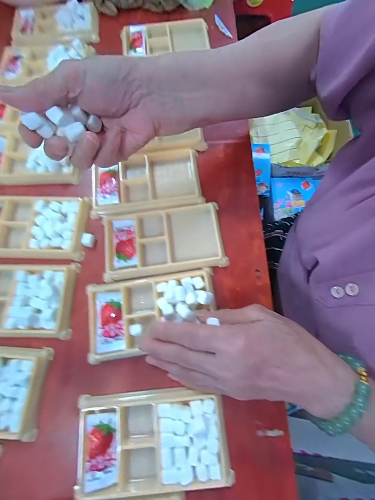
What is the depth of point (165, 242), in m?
0.249
